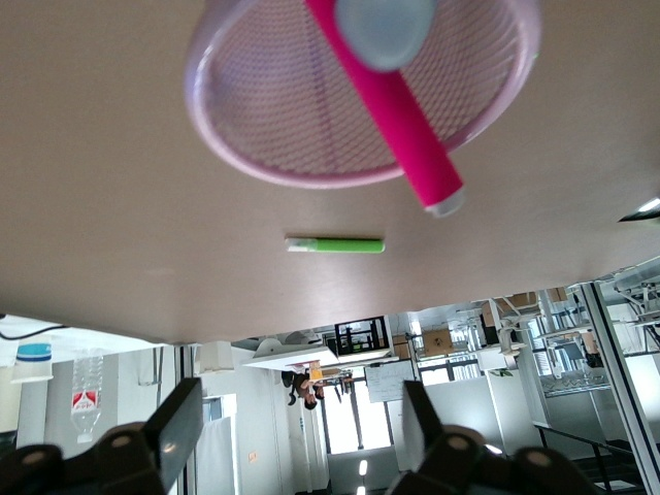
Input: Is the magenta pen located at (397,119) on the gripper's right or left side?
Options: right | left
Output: right
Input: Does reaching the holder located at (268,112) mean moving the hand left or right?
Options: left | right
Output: left
